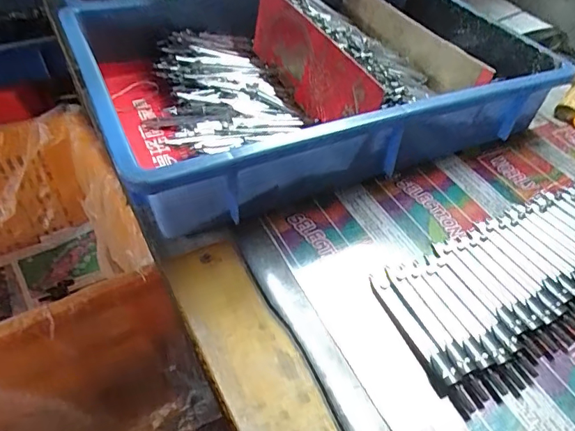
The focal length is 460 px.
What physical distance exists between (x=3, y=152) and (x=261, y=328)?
0.55 m

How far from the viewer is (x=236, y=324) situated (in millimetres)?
310

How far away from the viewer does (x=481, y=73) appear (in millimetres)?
416

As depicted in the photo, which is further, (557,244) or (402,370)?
(557,244)

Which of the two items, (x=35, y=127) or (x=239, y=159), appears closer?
(x=239, y=159)

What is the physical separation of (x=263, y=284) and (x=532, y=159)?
1.028ft

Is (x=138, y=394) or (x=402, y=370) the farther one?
(x=138, y=394)

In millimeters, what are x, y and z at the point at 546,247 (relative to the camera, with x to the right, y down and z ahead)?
(214, 27, 359)

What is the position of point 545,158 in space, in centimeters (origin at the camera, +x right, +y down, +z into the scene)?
(26.8, -5.9, 45.5)

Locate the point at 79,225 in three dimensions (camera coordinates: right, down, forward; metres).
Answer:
(-0.342, 0.019, 0.786)

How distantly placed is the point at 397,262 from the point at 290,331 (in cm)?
10.3

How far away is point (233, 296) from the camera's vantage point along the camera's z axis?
12.81 inches

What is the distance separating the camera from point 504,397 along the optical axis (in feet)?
0.89

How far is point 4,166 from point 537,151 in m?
0.69

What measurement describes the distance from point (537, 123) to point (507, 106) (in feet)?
0.32

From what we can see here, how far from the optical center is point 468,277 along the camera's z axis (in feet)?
1.11

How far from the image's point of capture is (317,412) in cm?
26.9

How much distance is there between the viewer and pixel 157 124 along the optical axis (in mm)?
455

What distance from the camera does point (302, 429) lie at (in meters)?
0.26

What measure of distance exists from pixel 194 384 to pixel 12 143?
415 millimetres

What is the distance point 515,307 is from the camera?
0.31 meters

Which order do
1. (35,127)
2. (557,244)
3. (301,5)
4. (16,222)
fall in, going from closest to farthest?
(557,244), (301,5), (35,127), (16,222)

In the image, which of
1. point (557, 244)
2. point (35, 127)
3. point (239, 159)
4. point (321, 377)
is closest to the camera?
point (321, 377)
